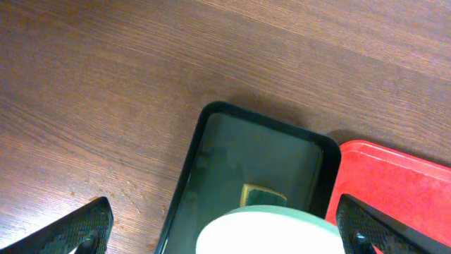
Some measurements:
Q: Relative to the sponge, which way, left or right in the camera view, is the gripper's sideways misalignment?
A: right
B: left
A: B: left
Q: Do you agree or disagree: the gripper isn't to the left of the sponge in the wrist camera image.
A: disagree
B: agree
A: A: disagree
